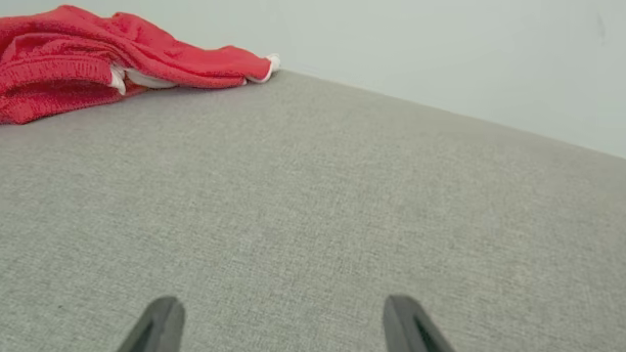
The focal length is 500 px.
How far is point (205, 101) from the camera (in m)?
0.38
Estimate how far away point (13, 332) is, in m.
0.20
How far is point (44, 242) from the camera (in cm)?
24.1
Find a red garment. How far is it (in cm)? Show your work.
Location: (17, 70)
Opposite edges: (59, 7), (81, 108)
Size in the image = sqrt((81 - 59)^2 + (108 - 7)^2) = 103 px
Physical size ≈ 6.9 cm
Distance from the camera = focal length * physical size / size in the image = 500 * 6.9 / 103 = 33.5 cm
